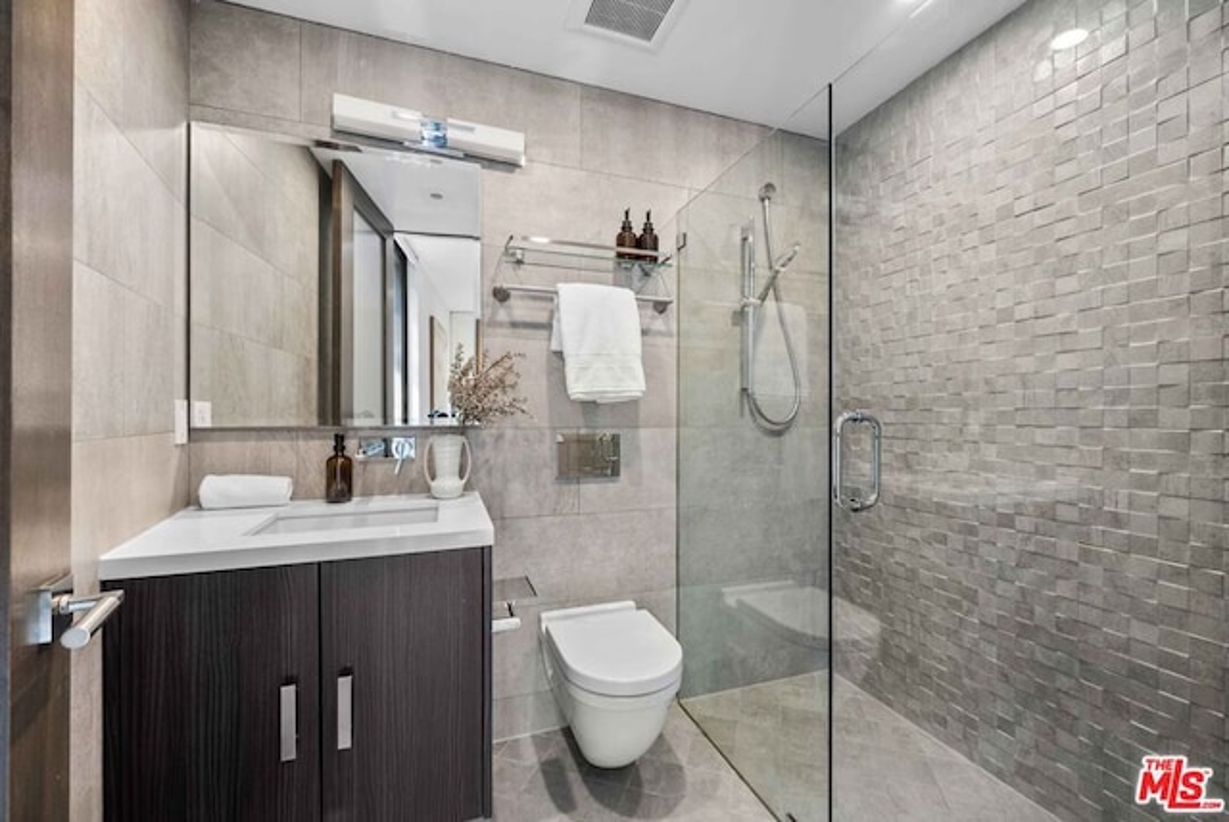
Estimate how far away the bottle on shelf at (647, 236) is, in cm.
199.0
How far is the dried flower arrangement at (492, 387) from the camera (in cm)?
175.7
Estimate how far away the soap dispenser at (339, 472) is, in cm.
163.0
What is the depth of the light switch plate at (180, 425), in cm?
146.0
